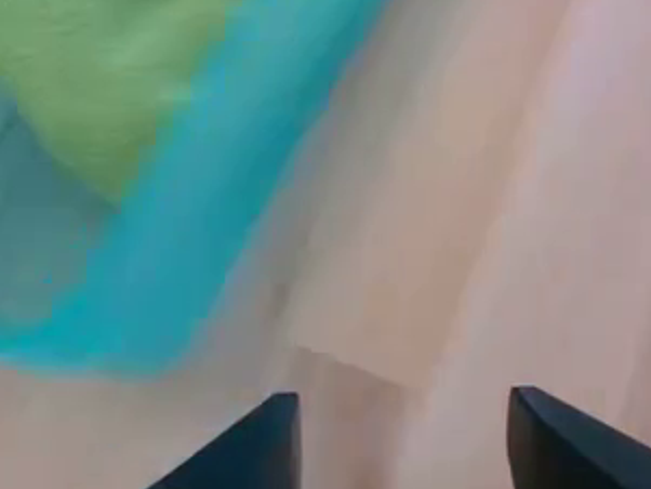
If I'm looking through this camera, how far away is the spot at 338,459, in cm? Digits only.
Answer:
15.3
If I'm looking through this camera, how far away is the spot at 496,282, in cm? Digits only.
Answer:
16.4
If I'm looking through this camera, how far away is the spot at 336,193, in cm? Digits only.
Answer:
17.7
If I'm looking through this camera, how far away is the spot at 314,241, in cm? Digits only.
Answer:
17.3
